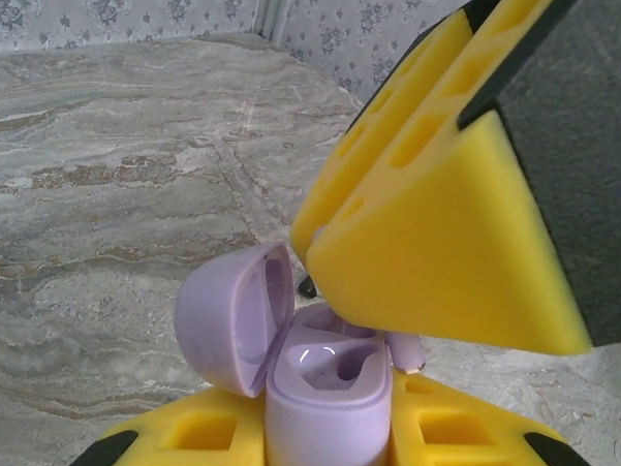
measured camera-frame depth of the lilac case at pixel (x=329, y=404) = 5.7 cm
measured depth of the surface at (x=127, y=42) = 58.6 cm
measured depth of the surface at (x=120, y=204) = 33.9 cm
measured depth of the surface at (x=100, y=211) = 32.8 cm
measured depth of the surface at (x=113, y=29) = 55.7 cm
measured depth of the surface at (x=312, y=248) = 6.9 cm
